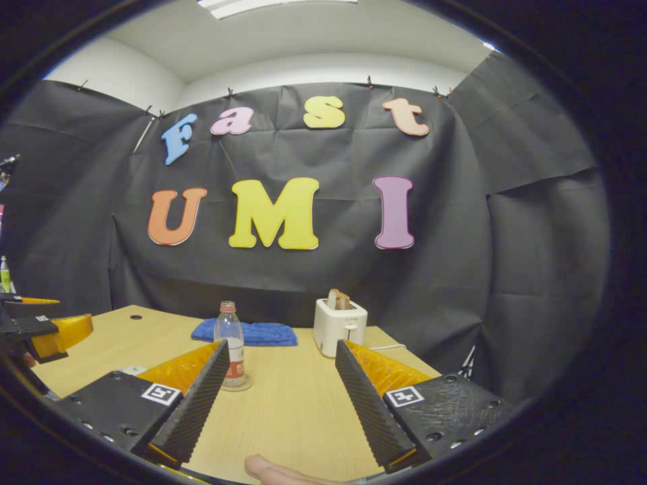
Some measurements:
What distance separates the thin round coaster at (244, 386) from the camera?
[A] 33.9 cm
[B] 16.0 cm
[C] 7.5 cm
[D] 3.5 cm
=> [A] 33.9 cm
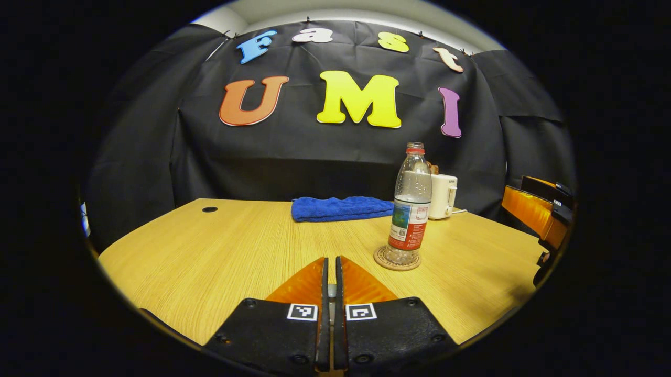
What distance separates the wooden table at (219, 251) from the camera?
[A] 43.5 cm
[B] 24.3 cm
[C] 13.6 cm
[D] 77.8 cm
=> [B] 24.3 cm
